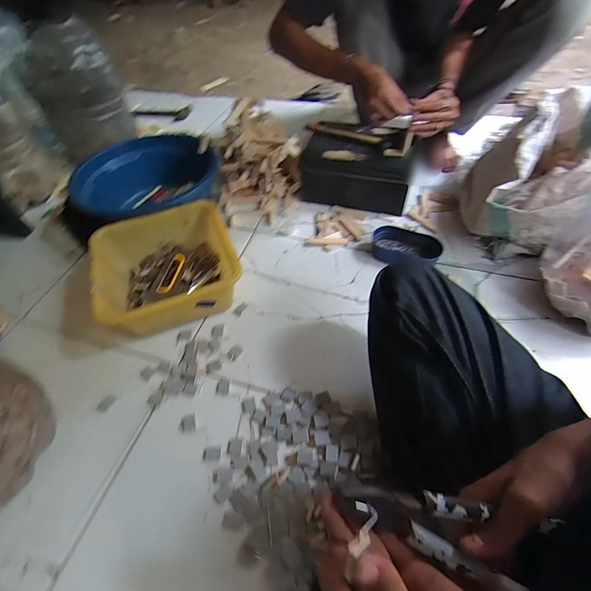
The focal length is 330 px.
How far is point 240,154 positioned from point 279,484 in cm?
75.3

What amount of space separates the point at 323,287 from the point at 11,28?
1.277 metres

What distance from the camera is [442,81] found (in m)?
0.775

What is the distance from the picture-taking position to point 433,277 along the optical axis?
1.584 ft

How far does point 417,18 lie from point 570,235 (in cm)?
58.7

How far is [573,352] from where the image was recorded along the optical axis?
0.612 meters

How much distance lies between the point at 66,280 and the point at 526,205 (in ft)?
3.339

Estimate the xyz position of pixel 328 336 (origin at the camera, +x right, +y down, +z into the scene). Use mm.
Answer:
(66, 81, 667)

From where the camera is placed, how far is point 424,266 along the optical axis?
1.618ft

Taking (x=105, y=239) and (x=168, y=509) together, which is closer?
(x=168, y=509)

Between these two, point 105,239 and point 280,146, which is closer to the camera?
point 105,239

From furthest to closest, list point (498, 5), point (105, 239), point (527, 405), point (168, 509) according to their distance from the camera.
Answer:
point (498, 5) > point (105, 239) > point (168, 509) > point (527, 405)

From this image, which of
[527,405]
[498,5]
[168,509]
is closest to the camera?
[527,405]

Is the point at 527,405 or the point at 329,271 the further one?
the point at 329,271

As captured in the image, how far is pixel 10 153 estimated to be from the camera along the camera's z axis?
0.872m

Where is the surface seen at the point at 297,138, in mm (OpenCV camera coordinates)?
(5, -411, 871)

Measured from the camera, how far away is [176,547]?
451 mm

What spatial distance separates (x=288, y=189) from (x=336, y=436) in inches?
25.56

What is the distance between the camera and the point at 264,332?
67.0 centimetres

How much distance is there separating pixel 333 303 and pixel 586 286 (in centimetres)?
45.0

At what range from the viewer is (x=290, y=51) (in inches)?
30.58

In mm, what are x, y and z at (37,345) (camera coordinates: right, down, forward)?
(-521, 102, 672)

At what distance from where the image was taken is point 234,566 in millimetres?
442
